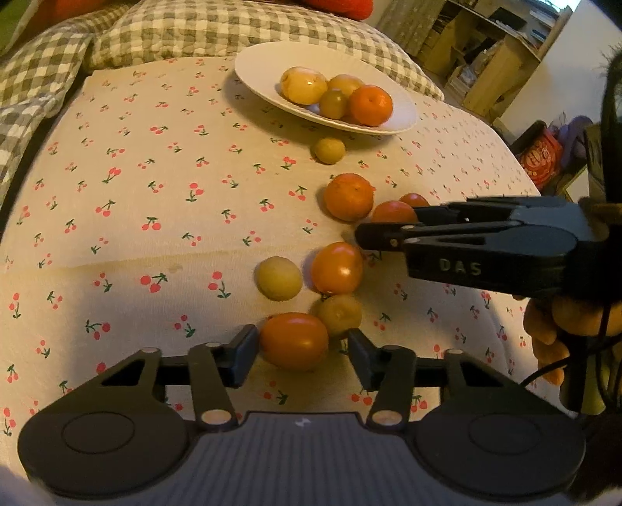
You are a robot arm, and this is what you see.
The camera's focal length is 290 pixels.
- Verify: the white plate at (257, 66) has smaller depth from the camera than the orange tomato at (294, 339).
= No
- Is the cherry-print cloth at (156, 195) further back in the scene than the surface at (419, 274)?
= Yes
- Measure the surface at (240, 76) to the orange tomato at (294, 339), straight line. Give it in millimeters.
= 238
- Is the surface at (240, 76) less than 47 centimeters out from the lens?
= Yes
